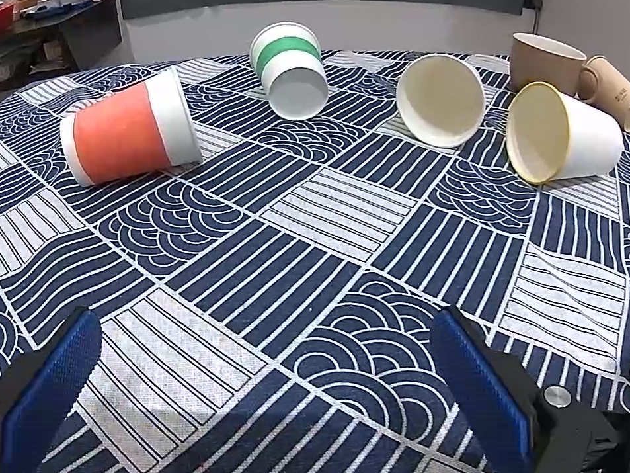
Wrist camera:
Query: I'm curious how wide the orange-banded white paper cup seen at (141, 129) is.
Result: About 2.3 inches.
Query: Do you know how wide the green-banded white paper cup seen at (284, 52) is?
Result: About 2.1 inches.
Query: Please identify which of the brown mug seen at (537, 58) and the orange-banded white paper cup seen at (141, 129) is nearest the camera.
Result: The orange-banded white paper cup.
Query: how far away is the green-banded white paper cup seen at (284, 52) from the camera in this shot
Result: About 13.5 inches.
